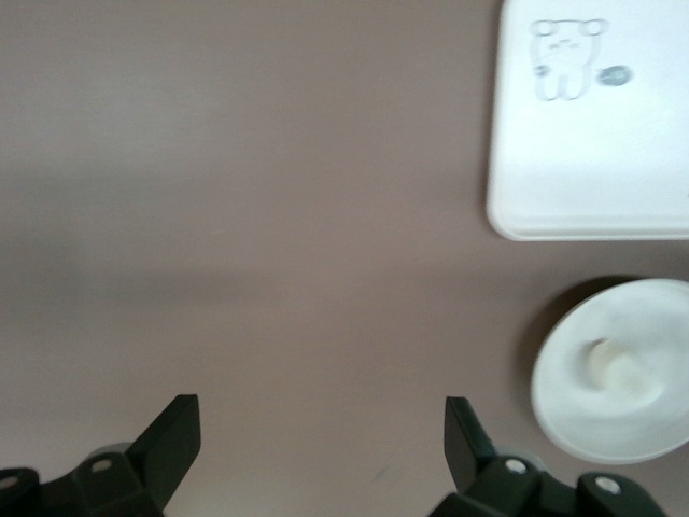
Query: the bun at pixel (610, 363) further than 8.7 in from cam
Write 1 for yes and 0 for no.
Result: 1
Query: Pixel (607, 494) and pixel (318, 401): which one is nearer to the camera? Reply in plain English.
Result: Looks like pixel (607, 494).
Query: Can you estimate how far the bun at pixel (610, 363) is from the plate at pixel (560, 393)? Reply in plain English.
Result: About 2.5 in.
